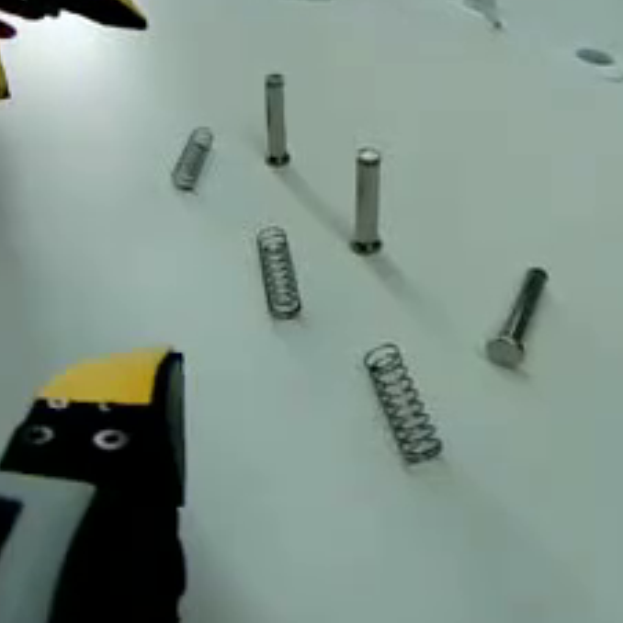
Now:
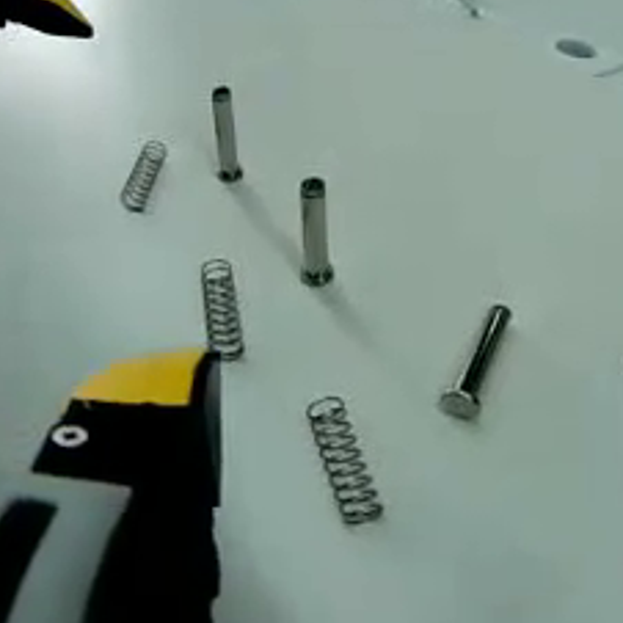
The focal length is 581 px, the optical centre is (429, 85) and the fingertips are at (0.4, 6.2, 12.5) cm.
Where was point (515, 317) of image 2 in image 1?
[549, 280]
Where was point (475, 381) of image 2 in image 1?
[519, 331]
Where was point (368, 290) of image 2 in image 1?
[413, 260]
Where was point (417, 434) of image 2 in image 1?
[465, 384]
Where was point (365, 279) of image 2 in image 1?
[409, 251]
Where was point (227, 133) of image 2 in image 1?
[277, 119]
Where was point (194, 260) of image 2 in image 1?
[248, 231]
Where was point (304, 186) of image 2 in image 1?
[360, 155]
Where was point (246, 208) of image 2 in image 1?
[293, 189]
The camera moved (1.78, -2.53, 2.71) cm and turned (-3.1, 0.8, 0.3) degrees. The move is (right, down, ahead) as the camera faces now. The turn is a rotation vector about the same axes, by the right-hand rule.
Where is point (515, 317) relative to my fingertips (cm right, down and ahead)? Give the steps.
Same point in image 1: (549, 280)
Lens distortion: large, but it has little effect on this depth
With the camera's turn undone = (549, 280) rotated by (3.1, -0.8, -0.3) degrees = (540, 245)
Shift in y = 245 - 317 = -72 px
Pixels from centre = 245 - 85 = 160 px
Depth = (focal length · move down - pixels from centre · move ahead) / shift = (581 · (-2.53) - 160 · 2.71) / (-72) = (-1469.93 - 433.6) / (-72) = -1903.53 / (-72) = 26.4 cm
Right of the camera ≈ 4.2 cm
Down from the camera ≈ 11.3 cm
Offset = (right, down, depth) - fingertips = (4.2, 11.3, 26.4) - (0.4, 6.2, 12.5) = (3.8, 5.1, 13.9) cm
If I closed now, would that point be between the fingertips? no
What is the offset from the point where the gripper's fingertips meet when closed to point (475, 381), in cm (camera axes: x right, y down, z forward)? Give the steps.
Same point in image 1: (519, 331)
Lens distortion: too large to triangulate
Estimated depth ≈ 21.4 cm
Right of the camera ≈ 1.9 cm
Down from the camera ≈ 12.1 cm
Offset = (right, down, depth) - fingertips = (1.9, 12.1, 21.4) - (0.4, 6.2, 12.5) = (1.5, 5.9, 8.9) cm
If I closed now, would that point be between the fingertips? no
